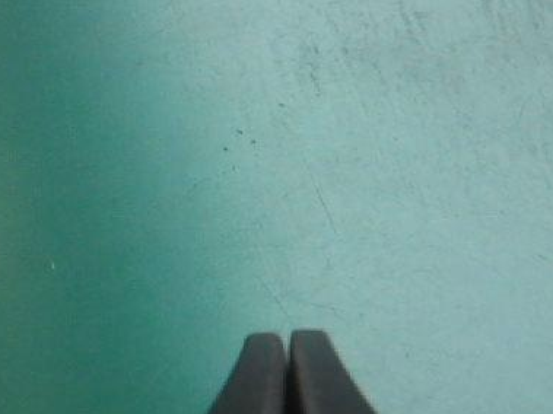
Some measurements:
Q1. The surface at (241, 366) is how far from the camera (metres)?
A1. roughly 0.102 m

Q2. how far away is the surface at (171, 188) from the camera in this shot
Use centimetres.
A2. roughly 40.5 cm

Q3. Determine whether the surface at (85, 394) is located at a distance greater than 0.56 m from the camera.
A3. no

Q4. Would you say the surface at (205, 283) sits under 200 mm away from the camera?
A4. no

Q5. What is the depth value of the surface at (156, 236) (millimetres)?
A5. roughly 394 mm

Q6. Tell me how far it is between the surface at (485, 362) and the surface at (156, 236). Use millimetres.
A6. roughly 183 mm

